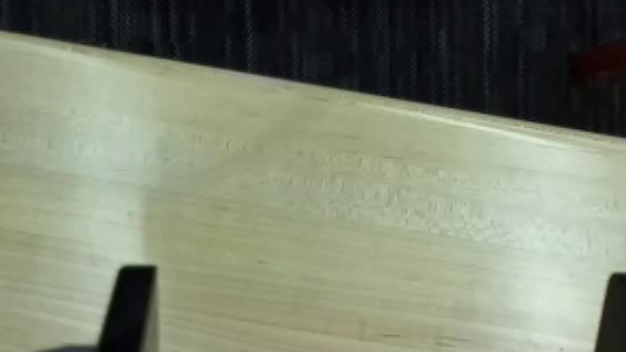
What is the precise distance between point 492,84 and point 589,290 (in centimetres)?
107.4

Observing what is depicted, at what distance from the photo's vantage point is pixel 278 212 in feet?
1.099

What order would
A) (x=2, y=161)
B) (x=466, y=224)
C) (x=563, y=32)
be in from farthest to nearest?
(x=563, y=32) > (x=466, y=224) > (x=2, y=161)

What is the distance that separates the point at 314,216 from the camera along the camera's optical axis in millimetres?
337

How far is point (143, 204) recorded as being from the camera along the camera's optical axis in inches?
12.89

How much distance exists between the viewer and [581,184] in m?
0.353

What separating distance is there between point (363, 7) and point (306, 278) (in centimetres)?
108.3

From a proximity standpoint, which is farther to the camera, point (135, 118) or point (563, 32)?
point (563, 32)

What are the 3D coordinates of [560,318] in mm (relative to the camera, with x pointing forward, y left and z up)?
(351, -104, -60)

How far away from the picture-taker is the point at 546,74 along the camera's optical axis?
140.6 cm

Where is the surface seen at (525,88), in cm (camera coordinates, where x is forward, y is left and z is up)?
(140.0, -35.0, 14.4)

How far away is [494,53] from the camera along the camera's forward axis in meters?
1.394

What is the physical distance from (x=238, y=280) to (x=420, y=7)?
1.114m

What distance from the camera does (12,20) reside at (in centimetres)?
131.1

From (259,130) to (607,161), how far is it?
0.148 metres

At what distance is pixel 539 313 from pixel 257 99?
0.489 feet

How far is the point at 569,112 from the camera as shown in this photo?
140.8cm

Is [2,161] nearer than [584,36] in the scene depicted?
Yes

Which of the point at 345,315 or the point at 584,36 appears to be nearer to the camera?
the point at 345,315

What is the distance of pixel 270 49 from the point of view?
135.2cm

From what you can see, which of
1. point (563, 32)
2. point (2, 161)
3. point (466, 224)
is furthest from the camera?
point (563, 32)

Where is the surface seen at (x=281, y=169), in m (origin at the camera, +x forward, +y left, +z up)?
(0.335, 0.013, 0.003)

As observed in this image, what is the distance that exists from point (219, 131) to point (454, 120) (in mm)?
98
